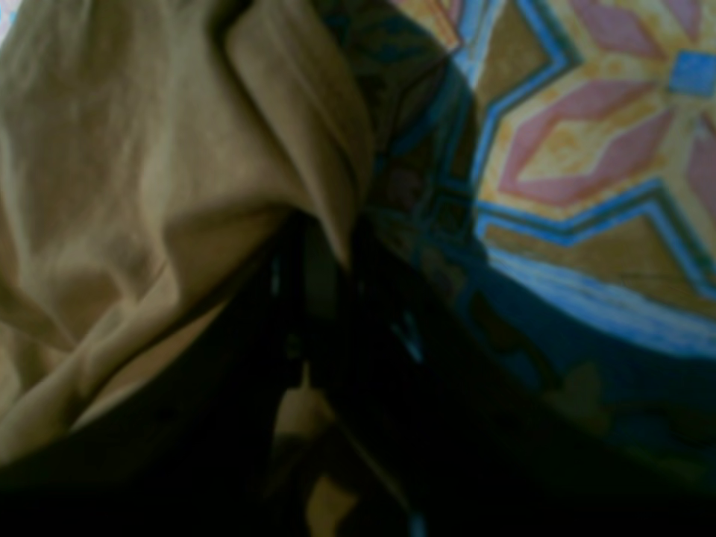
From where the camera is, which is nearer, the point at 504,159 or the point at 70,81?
the point at 504,159

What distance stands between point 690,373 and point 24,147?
8.70 inches

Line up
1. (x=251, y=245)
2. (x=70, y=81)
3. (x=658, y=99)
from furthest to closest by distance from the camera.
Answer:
(x=70, y=81), (x=251, y=245), (x=658, y=99)

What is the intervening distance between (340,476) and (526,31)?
4.11 inches

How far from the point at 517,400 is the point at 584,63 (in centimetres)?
6.4

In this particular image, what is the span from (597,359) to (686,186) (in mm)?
34

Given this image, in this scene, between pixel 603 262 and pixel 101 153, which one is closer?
pixel 603 262

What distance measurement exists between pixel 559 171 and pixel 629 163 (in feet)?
0.036

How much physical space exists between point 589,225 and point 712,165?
20 mm

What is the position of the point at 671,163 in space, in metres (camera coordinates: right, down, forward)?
(0.054, -0.018, 0.074)

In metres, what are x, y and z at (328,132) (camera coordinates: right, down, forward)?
(-0.007, -0.031, 0.093)

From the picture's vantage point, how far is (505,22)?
3.42 inches

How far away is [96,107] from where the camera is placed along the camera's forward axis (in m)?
0.146

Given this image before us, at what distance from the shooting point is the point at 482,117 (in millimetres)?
90

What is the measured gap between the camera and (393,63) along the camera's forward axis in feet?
0.328

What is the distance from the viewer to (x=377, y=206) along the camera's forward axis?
0.310ft

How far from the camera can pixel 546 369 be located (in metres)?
0.085

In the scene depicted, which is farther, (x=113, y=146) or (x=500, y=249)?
(x=113, y=146)

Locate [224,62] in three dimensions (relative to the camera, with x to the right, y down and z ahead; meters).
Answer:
(-0.036, -0.055, 0.107)

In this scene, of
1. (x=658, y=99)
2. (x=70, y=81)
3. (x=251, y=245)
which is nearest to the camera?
(x=658, y=99)

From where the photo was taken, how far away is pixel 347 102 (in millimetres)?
93

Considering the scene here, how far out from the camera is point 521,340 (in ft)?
0.286

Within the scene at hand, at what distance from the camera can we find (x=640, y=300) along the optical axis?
0.076 m
